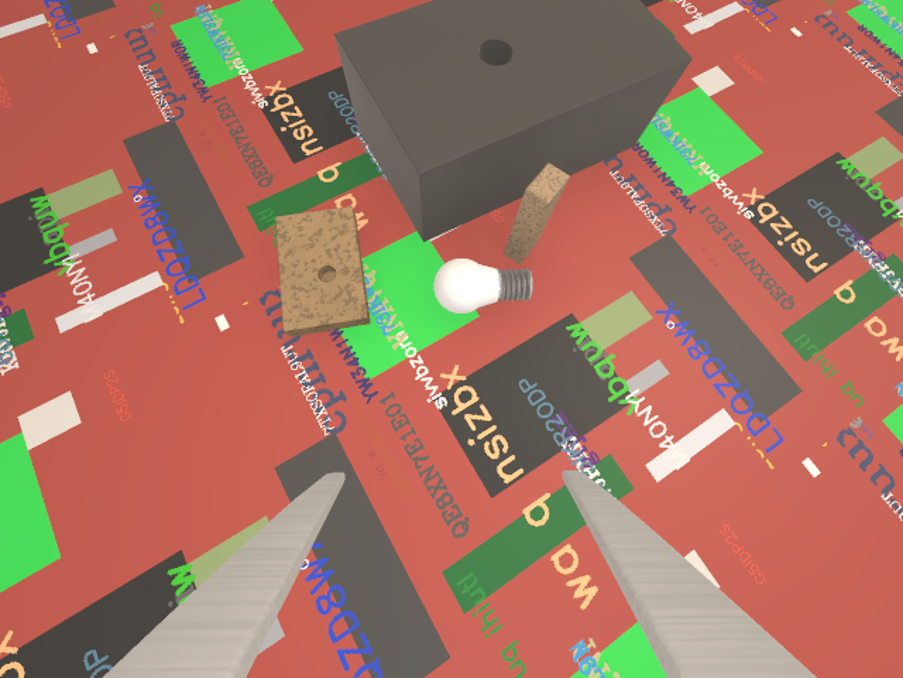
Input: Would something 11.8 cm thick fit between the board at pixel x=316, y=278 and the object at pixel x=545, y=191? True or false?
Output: false
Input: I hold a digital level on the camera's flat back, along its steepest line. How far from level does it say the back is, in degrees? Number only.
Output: 16
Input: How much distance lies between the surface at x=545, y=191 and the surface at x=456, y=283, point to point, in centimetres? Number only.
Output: 5.5
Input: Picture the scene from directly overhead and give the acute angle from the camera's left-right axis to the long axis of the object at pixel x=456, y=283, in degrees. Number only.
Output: 2
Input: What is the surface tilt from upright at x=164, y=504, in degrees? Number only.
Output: 90
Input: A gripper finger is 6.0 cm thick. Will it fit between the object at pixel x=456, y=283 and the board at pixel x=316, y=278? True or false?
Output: false
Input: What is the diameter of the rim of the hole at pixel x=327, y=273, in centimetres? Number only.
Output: 1.0
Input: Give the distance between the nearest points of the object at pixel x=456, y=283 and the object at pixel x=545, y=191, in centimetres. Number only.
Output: 1.0
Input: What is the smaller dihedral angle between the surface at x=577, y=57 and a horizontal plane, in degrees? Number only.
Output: 0
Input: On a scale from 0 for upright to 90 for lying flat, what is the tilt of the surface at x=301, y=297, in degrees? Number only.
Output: 90
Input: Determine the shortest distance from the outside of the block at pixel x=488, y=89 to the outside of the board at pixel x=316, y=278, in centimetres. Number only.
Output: 2.7
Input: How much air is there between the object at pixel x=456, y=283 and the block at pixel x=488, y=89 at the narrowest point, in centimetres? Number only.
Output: 2.5
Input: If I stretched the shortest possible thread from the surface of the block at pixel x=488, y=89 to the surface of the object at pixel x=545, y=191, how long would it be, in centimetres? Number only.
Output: 2.0
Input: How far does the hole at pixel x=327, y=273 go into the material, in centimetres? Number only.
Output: 0.7
